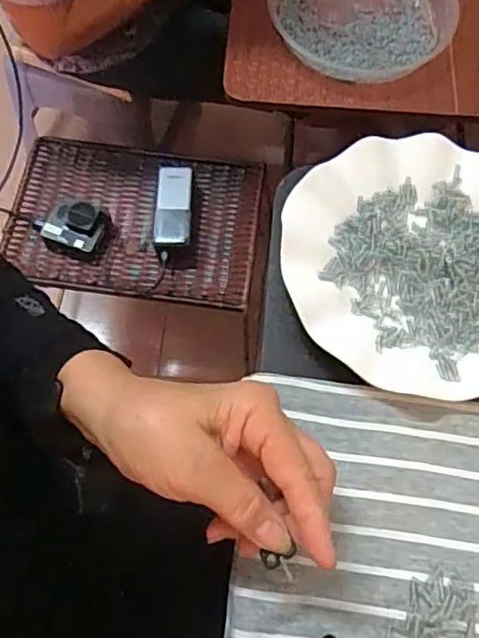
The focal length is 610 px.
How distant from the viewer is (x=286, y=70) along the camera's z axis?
743 mm

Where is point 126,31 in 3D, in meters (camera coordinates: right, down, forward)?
(-0.166, -0.426, 0.874)

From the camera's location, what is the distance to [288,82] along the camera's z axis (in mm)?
738

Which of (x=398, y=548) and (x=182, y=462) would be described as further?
(x=398, y=548)

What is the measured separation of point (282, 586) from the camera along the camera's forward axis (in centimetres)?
33.6

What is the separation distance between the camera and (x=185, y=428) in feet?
0.936

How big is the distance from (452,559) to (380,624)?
5.3cm

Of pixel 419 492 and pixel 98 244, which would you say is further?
pixel 98 244

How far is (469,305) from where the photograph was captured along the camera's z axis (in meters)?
0.387

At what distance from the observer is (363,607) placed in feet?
1.096

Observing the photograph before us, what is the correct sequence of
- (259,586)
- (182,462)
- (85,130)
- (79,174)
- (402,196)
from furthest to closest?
(85,130) > (79,174) > (402,196) > (259,586) > (182,462)

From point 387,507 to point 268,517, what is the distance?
9.1 cm

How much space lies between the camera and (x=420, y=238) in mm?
406

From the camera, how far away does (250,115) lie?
1366 mm

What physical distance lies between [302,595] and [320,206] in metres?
0.236

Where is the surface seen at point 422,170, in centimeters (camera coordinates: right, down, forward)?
(12.9, -10.5, 41.7)

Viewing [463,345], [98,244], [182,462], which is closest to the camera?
[182,462]

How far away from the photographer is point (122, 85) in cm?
97.2

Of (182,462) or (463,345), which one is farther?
(463,345)

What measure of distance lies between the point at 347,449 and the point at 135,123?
85.4 cm

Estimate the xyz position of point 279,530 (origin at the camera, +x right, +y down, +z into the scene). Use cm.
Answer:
(2.0, 10.1, 29.8)

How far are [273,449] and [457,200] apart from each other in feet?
0.761

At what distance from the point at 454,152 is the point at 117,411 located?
290mm
